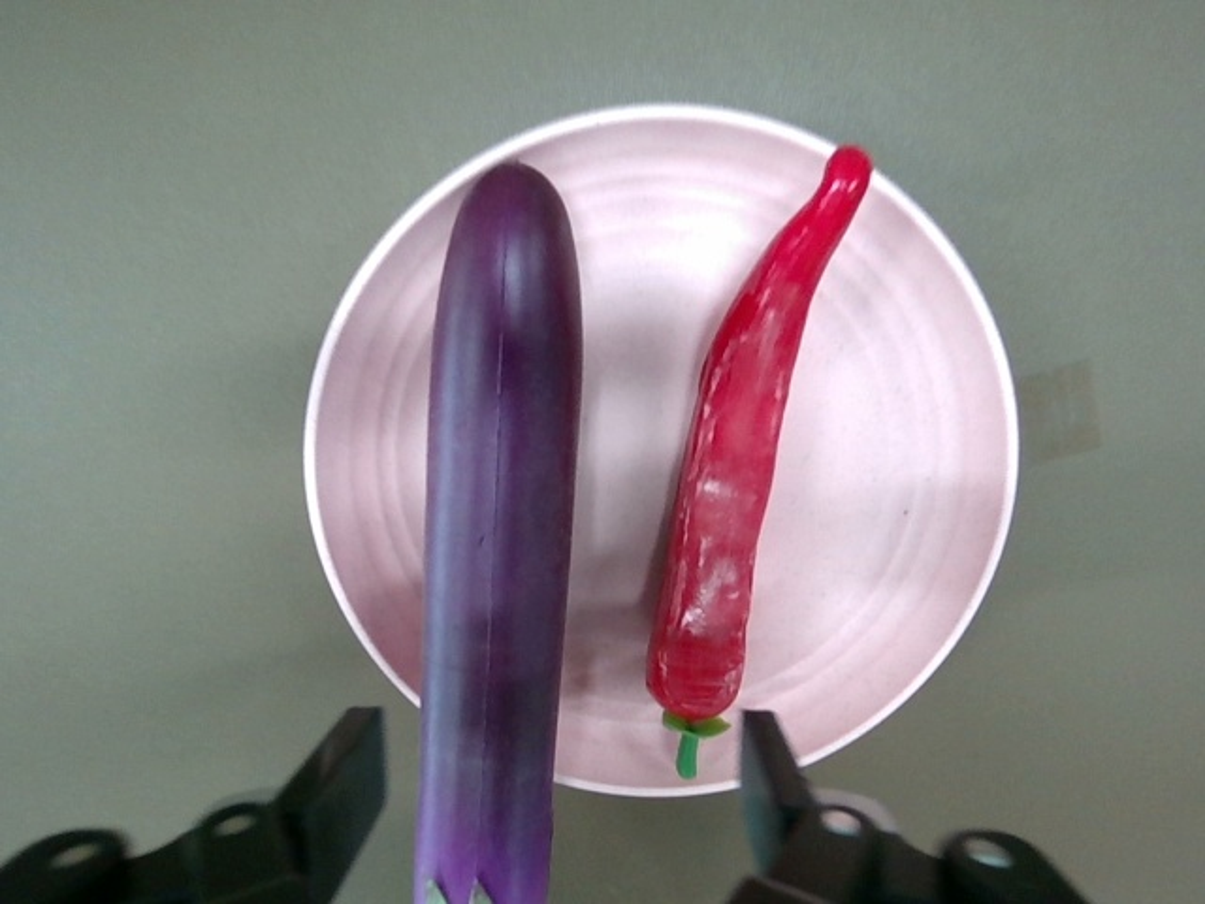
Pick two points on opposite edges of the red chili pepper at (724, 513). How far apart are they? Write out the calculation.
True size ≈ 15.1 cm
Edges: (670, 728), (802, 206)
Apparent size = sqrt((802 - 670)^2 + (728 - 206)^2) = 538 px
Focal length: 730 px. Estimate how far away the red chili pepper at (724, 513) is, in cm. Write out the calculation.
Depth = focal length * true size / apparent size = 730 * 15.1 / 538 = 20.5 cm
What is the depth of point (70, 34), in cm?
20.1
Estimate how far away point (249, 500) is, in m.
0.230
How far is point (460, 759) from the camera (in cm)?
17.5
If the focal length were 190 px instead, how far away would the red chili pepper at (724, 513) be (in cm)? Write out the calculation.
Depth = focal length * true size / apparent size = 190 * 15.1 / 538 = 5.3 cm
